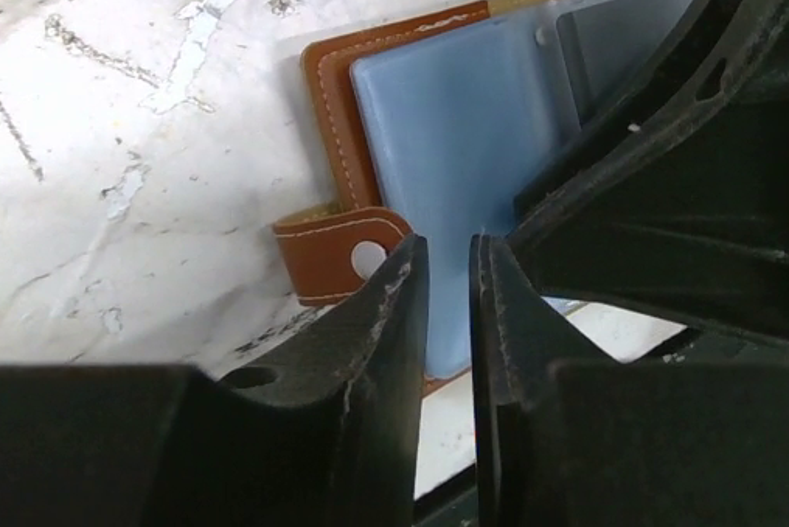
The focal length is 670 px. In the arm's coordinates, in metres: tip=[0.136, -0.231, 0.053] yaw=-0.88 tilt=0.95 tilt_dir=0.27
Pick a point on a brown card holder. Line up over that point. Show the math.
Brown card holder: pixel (443, 118)
Spot straight below the gripper: (380, 228)
Error right in the picture ≈ 0.014 m
Error up in the picture ≈ 0.030 m
Picture right, in the arm's axes = (cos(yaw), sin(yaw)) = (cos(-0.88), sin(-0.88)) = (0.637, -0.771)
Picture up, in the arm's axes = (-sin(yaw), cos(yaw)) = (0.771, 0.637)
Move = error right × picture right + error up × picture up = 0.014 × (0.637, -0.771) + 0.030 × (0.771, 0.637) = (0.032, 0.008) m
New position = tip + move = (0.136, -0.231) + (0.032, 0.008) = (0.168, -0.223) m
Distance to move = √(0.032² + 0.008²) = 0.033 m
Already lined up (within 0.02 m)? 0.033 ≥ 0.02, so no
